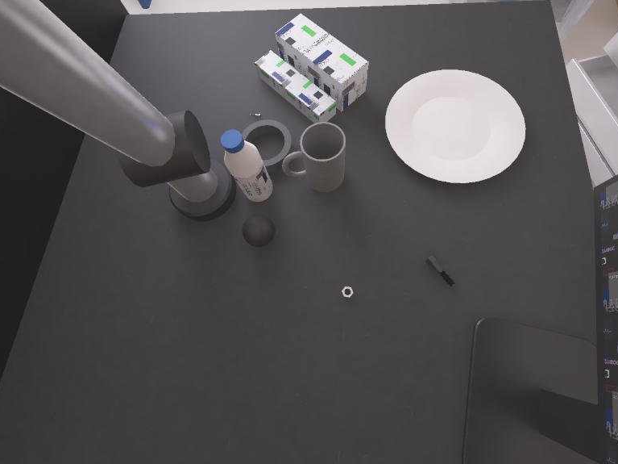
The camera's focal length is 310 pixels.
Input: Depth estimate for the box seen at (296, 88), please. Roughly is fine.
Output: Approximately 593 millimeters.
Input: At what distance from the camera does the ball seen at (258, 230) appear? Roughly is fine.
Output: Approximately 494 millimeters.
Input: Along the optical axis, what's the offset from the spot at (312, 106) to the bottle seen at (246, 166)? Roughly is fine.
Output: Approximately -119 millimeters.
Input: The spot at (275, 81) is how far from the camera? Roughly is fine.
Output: Approximately 607 millimeters.
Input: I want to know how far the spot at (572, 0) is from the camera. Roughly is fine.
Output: Approximately 1508 millimeters.
